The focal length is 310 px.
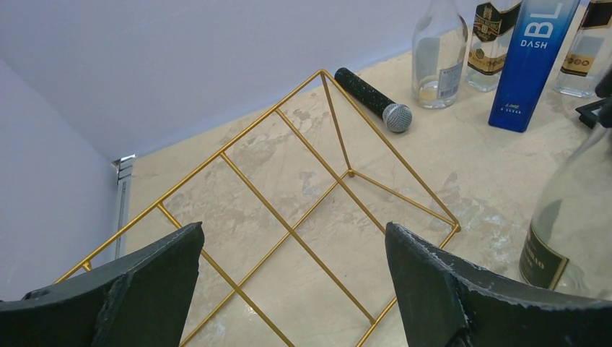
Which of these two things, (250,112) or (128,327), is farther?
(250,112)

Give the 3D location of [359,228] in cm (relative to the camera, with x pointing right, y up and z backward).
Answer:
(7.5, -8.0, -47.7)

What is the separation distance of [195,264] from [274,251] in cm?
35.6

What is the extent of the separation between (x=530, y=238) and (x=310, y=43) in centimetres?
57.0

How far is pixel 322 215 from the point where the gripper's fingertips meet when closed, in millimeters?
360

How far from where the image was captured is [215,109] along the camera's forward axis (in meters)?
0.730

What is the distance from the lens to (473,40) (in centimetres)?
56.5

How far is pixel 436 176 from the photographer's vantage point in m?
0.507

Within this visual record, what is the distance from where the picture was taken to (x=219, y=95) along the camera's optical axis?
709 millimetres

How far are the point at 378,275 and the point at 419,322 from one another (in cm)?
33.9

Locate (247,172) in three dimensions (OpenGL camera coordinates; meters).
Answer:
(-0.123, 0.008, -0.606)

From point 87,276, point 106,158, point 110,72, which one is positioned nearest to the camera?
point 87,276

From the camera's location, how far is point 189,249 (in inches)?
5.03

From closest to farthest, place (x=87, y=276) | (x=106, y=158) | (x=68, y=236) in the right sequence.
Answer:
(x=87, y=276) < (x=68, y=236) < (x=106, y=158)

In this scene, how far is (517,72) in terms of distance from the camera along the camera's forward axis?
45.4 cm

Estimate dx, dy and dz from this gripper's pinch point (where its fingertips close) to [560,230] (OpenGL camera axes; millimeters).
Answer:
(234, -25, -129)

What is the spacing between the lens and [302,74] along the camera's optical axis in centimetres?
73.8

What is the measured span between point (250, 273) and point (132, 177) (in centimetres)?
39.2

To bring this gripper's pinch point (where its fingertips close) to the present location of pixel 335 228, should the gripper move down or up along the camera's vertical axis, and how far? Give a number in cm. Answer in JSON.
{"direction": "down", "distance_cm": 5.7}

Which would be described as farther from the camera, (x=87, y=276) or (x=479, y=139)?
(x=479, y=139)

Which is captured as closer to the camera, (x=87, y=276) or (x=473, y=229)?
(x=87, y=276)

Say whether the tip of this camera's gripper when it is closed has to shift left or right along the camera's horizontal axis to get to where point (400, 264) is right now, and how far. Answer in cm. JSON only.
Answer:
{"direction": "right", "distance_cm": 4.3}

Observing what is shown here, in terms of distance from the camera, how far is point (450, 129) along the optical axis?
56.2 cm

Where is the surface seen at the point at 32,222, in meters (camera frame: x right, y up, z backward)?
(-0.427, -0.070, -0.470)

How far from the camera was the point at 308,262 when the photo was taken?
1.508 feet

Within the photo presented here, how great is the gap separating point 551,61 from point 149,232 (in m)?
0.691
